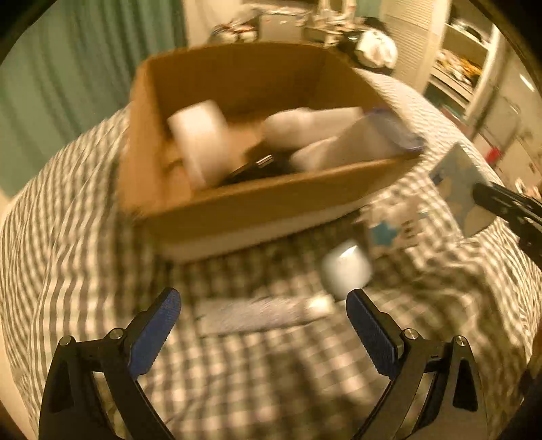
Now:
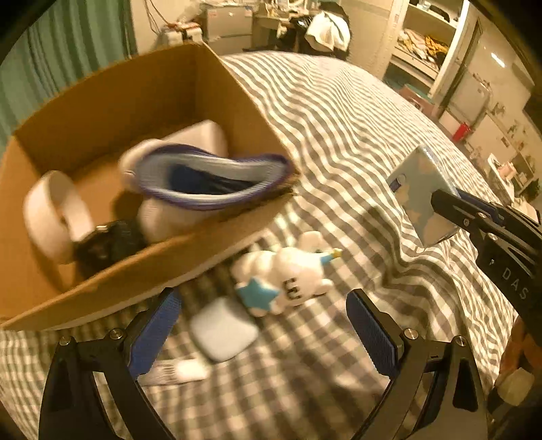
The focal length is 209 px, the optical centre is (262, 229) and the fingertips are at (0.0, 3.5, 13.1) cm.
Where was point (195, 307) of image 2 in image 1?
[324, 249]
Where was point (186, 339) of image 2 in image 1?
[315, 278]
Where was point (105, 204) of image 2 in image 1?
[237, 153]
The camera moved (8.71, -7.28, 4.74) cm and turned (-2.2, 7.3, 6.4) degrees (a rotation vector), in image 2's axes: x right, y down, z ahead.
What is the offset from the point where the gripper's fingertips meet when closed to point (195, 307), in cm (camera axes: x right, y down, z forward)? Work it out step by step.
In image 1: (324, 249)
Lens distortion: too large to triangulate
Depth by eye ≈ 15.2 cm
Right of the camera ≈ -5.4 cm
Down from the camera ≈ 6.2 cm
Offset = (right, down, depth) − fingertips = (-5.4, 6.2, 15.2) − (0.0, 3.5, 13.1) = (-5.4, 2.7, 2.1) cm
Would the fingertips close on that exact spot? no
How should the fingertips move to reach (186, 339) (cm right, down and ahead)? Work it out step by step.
In image 1: (315, 278)
Lens distortion: too large to triangulate
Depth by eye ≈ 14.1 cm
Right of the camera ≈ -6.1 cm
Down from the camera ≈ 8.7 cm
Offset = (right, down, depth) − fingertips = (-6.1, 8.7, 14.1) − (0.0, 3.5, 13.1) = (-6.1, 5.2, 1.0) cm
Would the fingertips close on that exact spot? no
